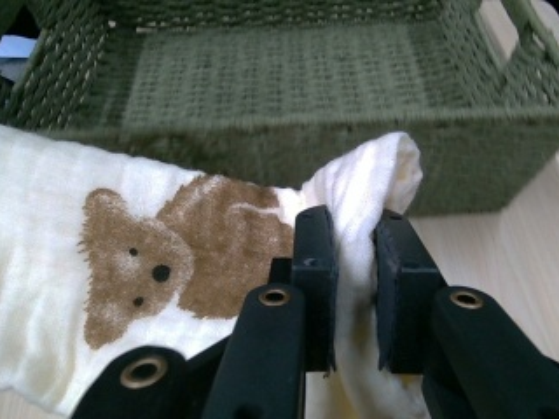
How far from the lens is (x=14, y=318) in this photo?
9.3cm

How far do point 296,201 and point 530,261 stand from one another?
25.9 cm

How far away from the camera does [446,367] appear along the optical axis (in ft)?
0.204

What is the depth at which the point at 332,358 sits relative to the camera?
77mm

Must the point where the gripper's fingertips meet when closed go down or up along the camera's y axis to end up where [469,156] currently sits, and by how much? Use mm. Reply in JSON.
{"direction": "up", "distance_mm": 40}

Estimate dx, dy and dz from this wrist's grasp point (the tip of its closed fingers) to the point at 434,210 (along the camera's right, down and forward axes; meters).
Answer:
(0.104, -0.006, 0.178)

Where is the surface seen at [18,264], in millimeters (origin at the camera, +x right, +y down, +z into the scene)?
(-62, 13, 96)

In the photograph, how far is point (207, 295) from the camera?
3.54 inches

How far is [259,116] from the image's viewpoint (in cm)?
36.6

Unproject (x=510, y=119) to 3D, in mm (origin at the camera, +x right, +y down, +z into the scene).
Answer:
(130, -51, 202)

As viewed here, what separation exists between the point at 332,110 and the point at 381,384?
315 mm

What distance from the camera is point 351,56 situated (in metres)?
0.403

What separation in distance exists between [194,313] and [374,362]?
1.66 inches

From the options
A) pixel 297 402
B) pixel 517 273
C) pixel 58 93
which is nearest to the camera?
pixel 297 402

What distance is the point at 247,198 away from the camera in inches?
3.75

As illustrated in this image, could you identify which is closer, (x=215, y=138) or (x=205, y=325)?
(x=205, y=325)

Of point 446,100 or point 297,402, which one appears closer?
point 297,402

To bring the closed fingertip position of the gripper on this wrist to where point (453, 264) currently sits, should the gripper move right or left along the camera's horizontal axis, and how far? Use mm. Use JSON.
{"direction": "right", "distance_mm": 114}

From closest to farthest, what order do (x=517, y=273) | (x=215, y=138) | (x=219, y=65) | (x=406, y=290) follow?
(x=406, y=290) → (x=215, y=138) → (x=517, y=273) → (x=219, y=65)

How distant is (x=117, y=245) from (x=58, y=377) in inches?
1.25

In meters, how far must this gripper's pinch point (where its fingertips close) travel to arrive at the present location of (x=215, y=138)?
0.123

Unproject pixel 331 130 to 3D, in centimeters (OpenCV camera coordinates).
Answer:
(2.9, -4.4, 20.9)

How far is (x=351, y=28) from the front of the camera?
42.7cm

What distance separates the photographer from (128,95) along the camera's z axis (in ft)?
1.281

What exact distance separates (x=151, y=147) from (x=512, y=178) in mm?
238

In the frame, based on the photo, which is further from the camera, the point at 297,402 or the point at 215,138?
the point at 215,138
